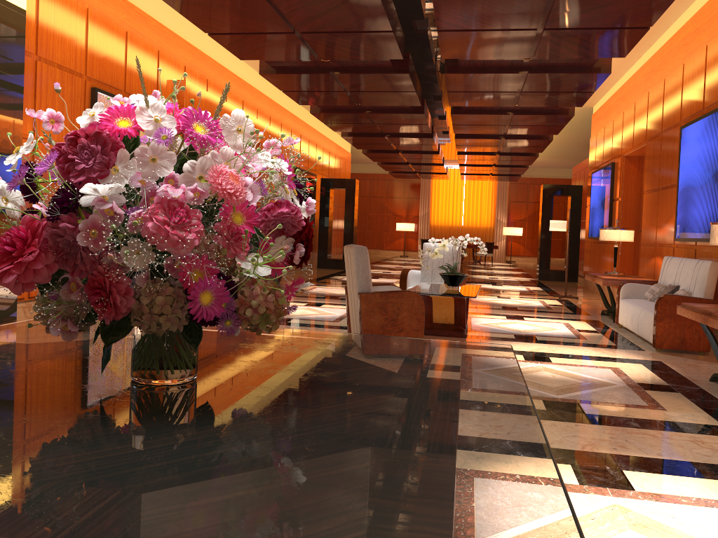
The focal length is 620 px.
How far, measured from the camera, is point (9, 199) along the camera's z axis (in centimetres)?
118

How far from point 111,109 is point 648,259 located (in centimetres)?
938

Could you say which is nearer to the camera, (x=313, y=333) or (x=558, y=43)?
(x=313, y=333)

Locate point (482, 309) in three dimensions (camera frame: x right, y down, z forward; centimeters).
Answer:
(182, 97, 916)

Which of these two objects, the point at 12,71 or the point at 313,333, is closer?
the point at 313,333

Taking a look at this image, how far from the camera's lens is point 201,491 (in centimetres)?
80

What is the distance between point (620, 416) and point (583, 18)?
13.3 ft

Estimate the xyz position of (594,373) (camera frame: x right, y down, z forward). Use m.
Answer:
(1.94, 1.06, 5.10)

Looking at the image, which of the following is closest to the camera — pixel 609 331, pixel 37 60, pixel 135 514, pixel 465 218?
pixel 135 514

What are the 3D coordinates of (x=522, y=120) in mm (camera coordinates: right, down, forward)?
(3057, -2315, 11651)

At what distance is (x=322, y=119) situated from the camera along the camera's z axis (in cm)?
1241

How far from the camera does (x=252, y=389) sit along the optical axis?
132 cm

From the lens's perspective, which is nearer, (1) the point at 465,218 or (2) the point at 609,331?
(2) the point at 609,331

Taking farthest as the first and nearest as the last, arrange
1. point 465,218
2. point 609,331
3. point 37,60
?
point 465,218 → point 609,331 → point 37,60

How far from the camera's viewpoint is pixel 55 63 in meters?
6.44

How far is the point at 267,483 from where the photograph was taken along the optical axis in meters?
0.84

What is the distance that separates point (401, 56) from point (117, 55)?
3453mm

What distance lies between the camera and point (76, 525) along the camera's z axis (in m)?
0.70

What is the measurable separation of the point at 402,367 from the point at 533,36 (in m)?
6.02

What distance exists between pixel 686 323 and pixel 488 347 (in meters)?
5.10

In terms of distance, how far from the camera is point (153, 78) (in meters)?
8.35

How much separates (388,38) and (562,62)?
2514 mm

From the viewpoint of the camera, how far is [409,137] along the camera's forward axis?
565 inches
